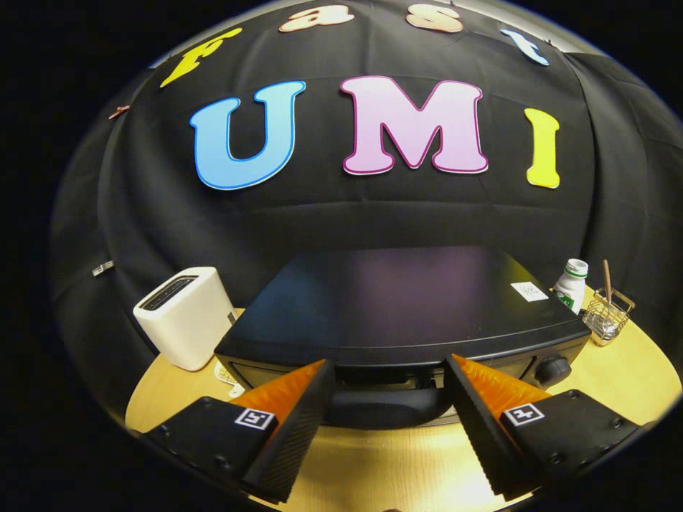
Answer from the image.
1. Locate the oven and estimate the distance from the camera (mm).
(399, 307), 186 mm
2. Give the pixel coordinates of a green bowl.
I can't answer that: there isn't a green bowl in the photo.
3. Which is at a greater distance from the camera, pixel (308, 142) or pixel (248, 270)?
I'd go with pixel (248, 270).
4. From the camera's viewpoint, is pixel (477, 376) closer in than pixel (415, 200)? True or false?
true
